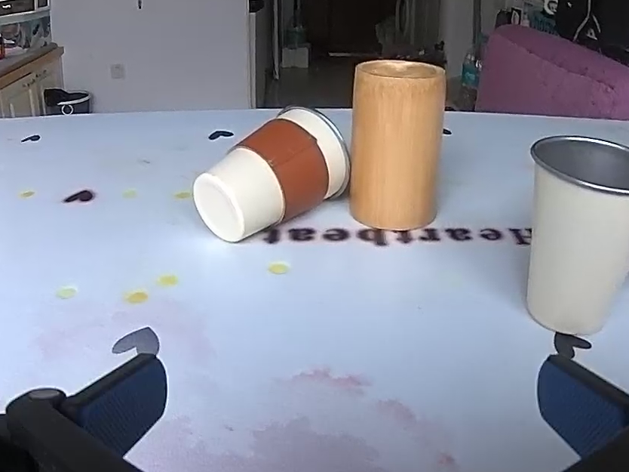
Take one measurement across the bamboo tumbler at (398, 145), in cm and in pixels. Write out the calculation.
Physical span ≈ 6.6 cm
Edges: (351, 143), (441, 147)
Apparent span = sqrt((441 - 351)^2 + (147 - 143)^2) = 90 px
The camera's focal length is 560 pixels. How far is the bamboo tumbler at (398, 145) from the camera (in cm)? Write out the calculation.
Distance from the camera = focal length * physical span / apparent span = 560 * 6.6 / 90 = 41.1 cm
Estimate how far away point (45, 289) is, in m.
0.339
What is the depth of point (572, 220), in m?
0.280
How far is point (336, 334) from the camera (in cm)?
31.6
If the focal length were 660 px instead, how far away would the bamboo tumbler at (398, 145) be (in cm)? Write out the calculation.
Distance from the camera = focal length * physical span / apparent span = 660 * 6.6 / 90 = 48.4 cm
